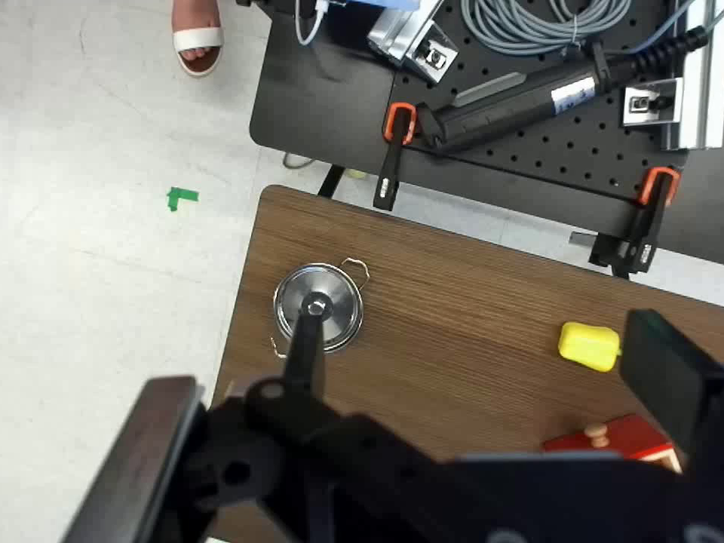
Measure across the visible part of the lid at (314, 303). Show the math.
Physical size ≈ 10.6 cm
Opposite edges: (275, 290), (361, 319)
Size in the image = √((361 − 275)² + (319 − 290)²) = 91 px
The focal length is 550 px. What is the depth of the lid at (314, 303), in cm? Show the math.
Distance = focal length × physical size ÷ size in the image = 550 × 10.6 ÷ 91 = 64.1 cm
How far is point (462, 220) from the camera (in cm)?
136.2
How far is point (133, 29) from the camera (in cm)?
136.1
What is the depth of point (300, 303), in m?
0.645
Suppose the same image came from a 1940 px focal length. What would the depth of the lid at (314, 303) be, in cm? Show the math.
Distance = focal length × physical size ÷ size in the image = 1940 × 10.6 ÷ 91 = 226.0 cm
